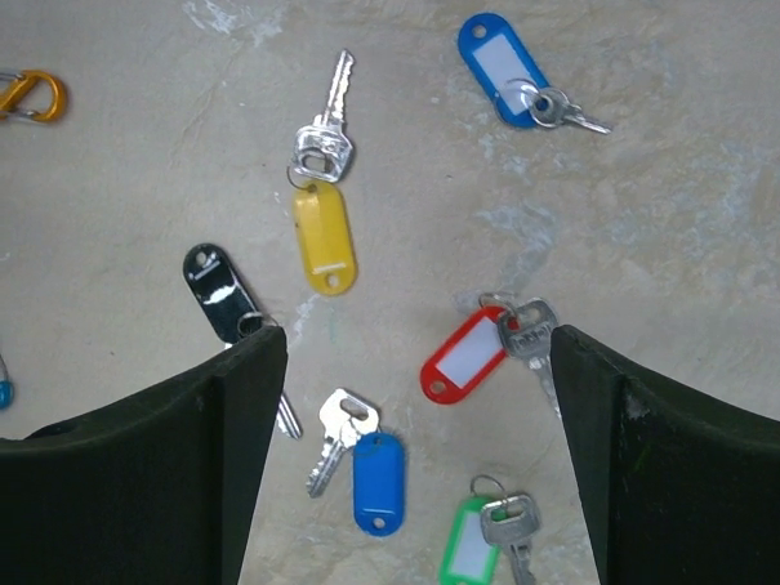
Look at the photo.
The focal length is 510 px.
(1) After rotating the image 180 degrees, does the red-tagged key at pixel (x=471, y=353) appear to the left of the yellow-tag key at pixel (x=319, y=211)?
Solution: yes
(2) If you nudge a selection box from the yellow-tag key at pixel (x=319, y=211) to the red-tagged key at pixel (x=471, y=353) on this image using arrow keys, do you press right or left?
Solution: right
